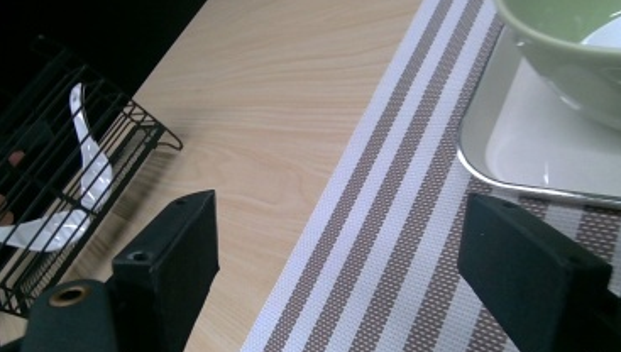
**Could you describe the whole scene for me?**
A gripper's two dark jaws reach in over a light wooden table, with a striped mat lying across it. On the right, a pale green bowl rests on a white tray, and on the left a black wire rack holds white spoons.

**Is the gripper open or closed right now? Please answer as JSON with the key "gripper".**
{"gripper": "open"}

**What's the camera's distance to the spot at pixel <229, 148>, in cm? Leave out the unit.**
32.3

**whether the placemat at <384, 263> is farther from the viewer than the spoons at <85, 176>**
no

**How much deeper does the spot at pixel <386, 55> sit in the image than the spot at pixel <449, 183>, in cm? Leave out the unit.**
8.8

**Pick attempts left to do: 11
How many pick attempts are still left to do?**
11 pick attempts

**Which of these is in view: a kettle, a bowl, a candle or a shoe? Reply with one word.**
Bowl

